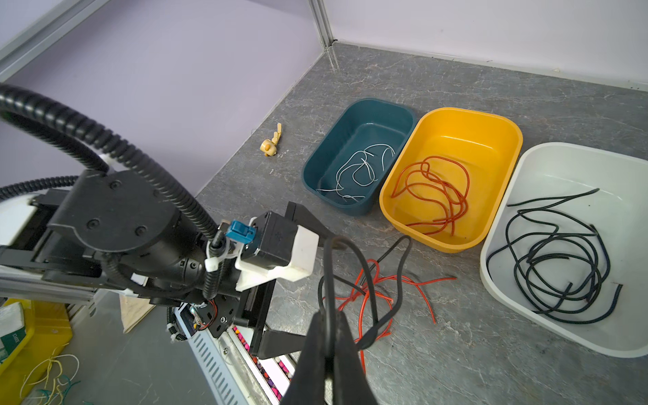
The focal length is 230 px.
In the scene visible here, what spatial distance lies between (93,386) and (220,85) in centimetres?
70.9

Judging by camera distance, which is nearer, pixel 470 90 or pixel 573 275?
pixel 573 275

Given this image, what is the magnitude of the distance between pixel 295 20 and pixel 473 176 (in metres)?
0.683

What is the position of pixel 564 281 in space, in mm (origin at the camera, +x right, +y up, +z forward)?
(332, -102, 315)

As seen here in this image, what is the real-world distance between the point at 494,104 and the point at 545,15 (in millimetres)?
166

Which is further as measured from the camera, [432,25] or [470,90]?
[432,25]

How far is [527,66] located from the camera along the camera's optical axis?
1.597 ft

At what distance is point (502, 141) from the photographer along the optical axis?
1.301ft

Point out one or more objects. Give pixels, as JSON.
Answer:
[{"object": "black cable", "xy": [399, 267]}]

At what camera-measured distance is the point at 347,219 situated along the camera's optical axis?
0.471m

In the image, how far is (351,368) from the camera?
0.205ft

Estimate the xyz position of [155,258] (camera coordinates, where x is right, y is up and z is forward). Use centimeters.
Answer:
(-12.1, -3.7, 16.7)

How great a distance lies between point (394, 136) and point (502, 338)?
38.0cm

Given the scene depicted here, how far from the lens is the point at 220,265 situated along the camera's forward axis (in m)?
0.179

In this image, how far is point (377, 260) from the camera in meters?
0.416

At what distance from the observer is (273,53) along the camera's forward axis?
0.702 meters

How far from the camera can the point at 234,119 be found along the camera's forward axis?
2.280 feet

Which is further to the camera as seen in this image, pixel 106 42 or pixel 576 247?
pixel 106 42
